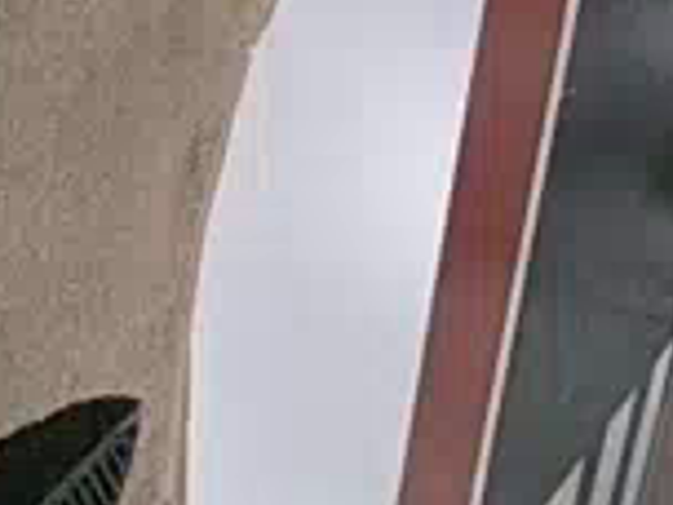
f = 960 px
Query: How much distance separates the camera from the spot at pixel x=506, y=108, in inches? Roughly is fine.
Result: About 114 inches.
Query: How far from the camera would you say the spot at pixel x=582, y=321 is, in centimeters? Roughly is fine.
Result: About 429 centimeters.
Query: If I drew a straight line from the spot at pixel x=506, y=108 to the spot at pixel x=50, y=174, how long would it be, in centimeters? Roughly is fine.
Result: About 268 centimeters.
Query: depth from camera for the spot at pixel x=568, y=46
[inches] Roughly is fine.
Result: About 122 inches.
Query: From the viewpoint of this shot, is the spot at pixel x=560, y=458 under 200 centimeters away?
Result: No.
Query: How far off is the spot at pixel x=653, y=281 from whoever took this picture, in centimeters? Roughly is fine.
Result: About 531 centimeters.
